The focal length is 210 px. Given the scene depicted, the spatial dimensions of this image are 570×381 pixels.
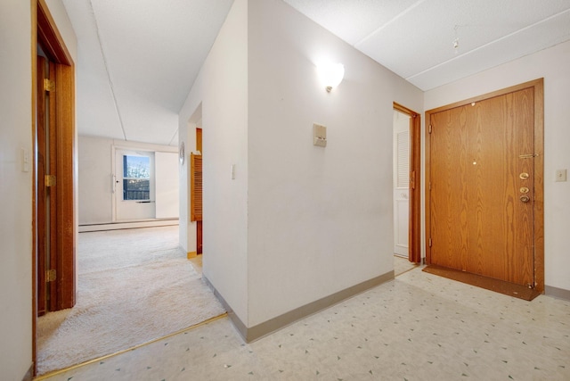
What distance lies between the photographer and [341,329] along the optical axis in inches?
63.3

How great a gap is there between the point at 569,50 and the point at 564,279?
7.18 feet

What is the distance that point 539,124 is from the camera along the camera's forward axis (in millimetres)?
2180

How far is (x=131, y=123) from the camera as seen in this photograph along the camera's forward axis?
4.65m

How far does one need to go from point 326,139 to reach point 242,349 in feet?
5.57

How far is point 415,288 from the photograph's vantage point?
90.0 inches

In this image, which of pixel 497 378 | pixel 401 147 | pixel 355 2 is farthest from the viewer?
pixel 401 147

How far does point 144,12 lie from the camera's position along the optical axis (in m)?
1.75

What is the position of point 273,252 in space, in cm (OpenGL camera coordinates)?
(-8, -46, -158)

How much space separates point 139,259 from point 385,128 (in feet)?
12.9

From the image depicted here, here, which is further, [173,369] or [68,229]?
[68,229]

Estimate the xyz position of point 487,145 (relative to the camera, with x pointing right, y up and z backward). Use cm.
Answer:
(239, 52, -252)

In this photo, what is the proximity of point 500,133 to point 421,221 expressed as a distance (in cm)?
136

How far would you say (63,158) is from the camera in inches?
72.4

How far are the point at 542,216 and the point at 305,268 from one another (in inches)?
98.9

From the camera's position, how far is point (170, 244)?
169 inches

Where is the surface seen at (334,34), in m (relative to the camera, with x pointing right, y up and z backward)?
(0.46, 1.45, -1.98)

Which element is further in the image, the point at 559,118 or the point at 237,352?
the point at 559,118

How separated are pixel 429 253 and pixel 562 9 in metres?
2.69

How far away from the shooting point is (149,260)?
3.27m

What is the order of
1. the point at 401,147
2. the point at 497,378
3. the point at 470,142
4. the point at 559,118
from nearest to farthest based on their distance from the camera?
the point at 497,378
the point at 559,118
the point at 470,142
the point at 401,147

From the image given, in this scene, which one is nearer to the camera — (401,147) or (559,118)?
(559,118)

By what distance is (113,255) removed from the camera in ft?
11.6
